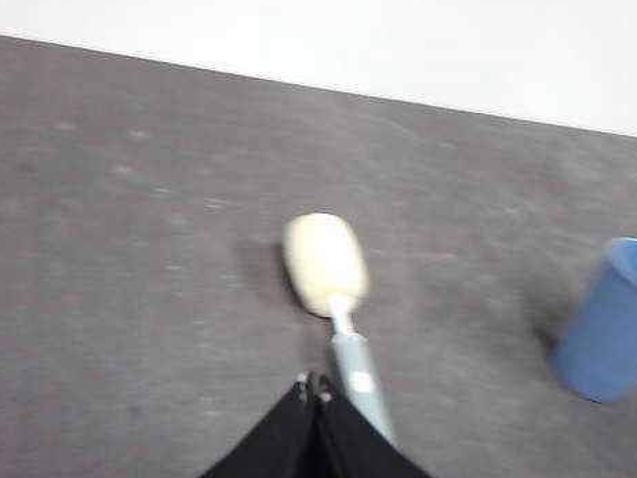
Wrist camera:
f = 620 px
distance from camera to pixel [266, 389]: 0.392 m
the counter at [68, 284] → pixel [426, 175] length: 0.434 m
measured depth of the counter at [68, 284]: 0.417 m
